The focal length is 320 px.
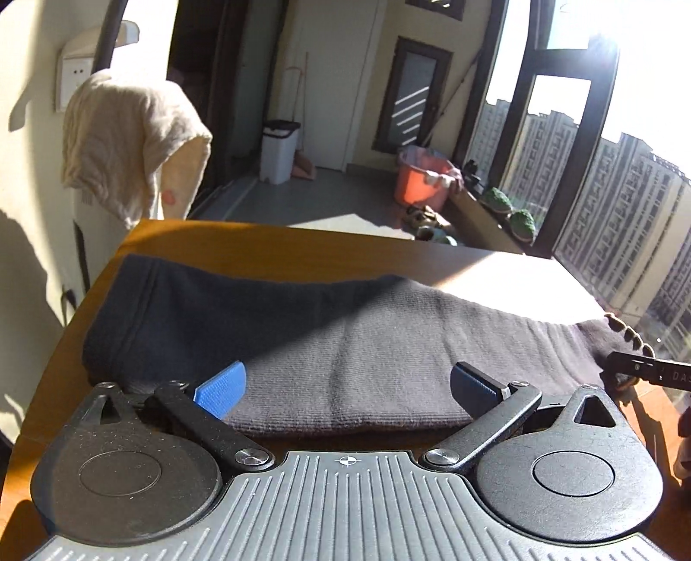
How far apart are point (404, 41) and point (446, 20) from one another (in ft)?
1.324

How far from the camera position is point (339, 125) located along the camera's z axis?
2.249 meters

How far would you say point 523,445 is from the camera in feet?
0.199

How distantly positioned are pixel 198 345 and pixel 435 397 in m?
0.139

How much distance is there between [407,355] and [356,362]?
0.034m

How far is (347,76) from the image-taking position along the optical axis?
2039 millimetres

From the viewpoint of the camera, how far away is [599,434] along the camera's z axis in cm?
5.7

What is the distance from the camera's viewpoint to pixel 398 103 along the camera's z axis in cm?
220.8

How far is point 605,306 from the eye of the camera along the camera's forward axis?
0.986 metres

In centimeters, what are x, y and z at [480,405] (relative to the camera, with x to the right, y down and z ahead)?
(4.8, 4.4, 10.5)

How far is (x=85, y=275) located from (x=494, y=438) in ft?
1.817

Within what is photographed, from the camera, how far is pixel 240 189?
175.5 centimetres

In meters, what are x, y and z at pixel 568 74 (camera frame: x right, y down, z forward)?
(1.080, -1.025, 1.047)

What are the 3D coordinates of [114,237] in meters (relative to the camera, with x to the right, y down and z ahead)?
(-0.305, -0.062, 0.343)

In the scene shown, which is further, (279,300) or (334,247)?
(334,247)

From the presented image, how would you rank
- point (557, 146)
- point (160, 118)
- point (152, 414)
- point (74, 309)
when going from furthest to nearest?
point (557, 146) → point (74, 309) → point (160, 118) → point (152, 414)

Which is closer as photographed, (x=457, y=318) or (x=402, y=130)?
(x=457, y=318)

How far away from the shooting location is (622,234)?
91.2 cm

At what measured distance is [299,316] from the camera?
8.64 inches

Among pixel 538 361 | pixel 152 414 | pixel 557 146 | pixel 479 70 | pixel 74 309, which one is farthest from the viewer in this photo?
pixel 479 70

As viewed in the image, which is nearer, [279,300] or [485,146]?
[279,300]

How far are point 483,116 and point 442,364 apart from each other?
101.09 inches

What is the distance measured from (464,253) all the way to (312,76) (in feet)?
7.324
